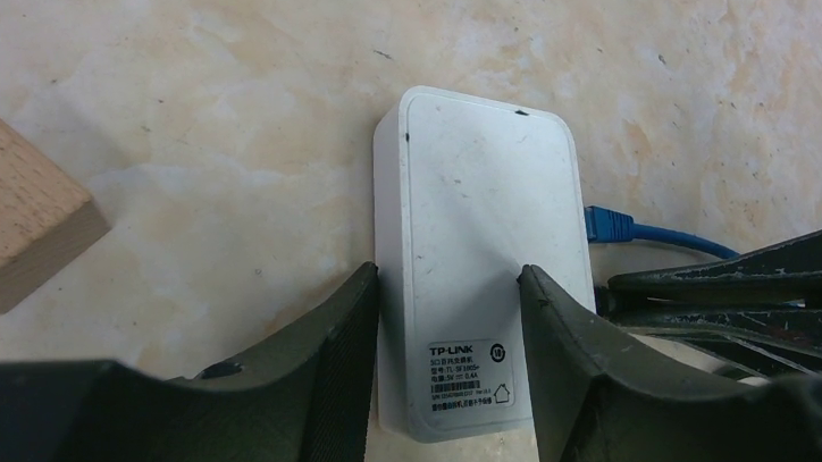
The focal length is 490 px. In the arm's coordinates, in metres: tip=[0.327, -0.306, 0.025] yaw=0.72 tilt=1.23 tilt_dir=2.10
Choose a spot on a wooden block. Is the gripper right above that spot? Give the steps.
Wooden block: at (33, 217)
Spot straight below the gripper: (454, 278)
Error right in the image ≈ -0.100 m
Error up in the image ≈ 0.001 m
Image right, in the arm's axes = (cos(yaw), sin(yaw)) = (cos(0.72), sin(0.72)) = (0.752, 0.659)
Image up, in the arm's axes = (-sin(yaw), cos(yaw)) = (-0.659, 0.752)
Move = error right × image right + error up × image up = -0.100 × (0.752, 0.659) + 0.001 × (-0.659, 0.752) = (-0.076, -0.065) m
New position = tip + move = (0.327, -0.306) + (-0.076, -0.065) = (0.251, -0.371) m
Distance to move = √((-0.076)² + (-0.065)²) = 0.100 m
Lined up (within 0.02 m)? 0.100 ≥ 0.02, so no
